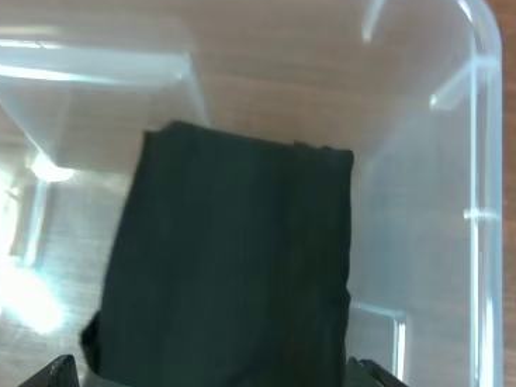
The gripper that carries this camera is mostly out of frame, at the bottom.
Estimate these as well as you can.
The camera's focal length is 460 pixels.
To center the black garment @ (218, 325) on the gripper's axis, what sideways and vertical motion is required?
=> 0.002 m to the left and 0.046 m down
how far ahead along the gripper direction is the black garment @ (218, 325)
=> ~0.075 m
